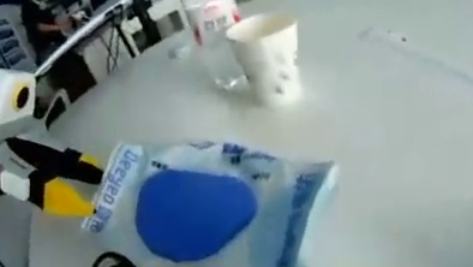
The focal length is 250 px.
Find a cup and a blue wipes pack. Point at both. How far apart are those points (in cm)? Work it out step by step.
Cup: at (263, 40), depth ≈ 19.2 cm
Blue wipes pack: at (189, 211), depth ≈ 18.2 cm
Difference in the image plane ≈ 14.8 cm
Depth difference = 19.2 − 18.2 = 1.0 cm
Distance = √(difference in the image plane² + depth difference²) = √(14.8² + 1.0²) = 14.8 cm
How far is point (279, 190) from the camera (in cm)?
17.8
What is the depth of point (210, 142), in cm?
23.9
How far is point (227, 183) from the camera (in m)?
0.19
